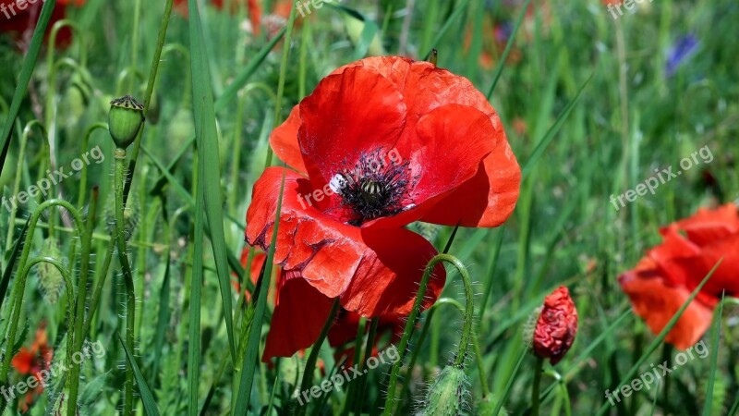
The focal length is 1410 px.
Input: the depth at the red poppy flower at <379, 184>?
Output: 40.3 cm
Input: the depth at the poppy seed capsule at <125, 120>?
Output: 35.3 cm
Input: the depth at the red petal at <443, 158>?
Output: 39.2 cm
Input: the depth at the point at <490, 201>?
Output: 38.3 cm
